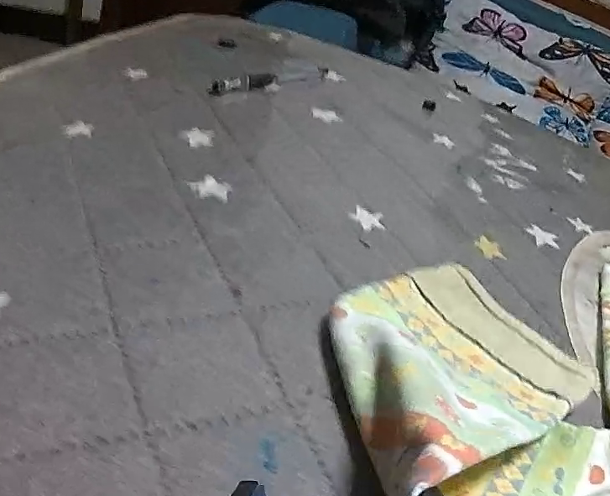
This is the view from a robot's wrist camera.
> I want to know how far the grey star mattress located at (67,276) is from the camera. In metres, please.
About 0.257 m
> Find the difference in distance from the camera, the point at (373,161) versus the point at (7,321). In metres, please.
About 0.205 m
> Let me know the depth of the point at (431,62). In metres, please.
About 1.827 m
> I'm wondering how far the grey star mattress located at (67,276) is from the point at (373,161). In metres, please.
About 0.240 m
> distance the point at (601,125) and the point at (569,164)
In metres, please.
About 1.427 m
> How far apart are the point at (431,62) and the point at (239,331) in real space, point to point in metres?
About 1.736 m
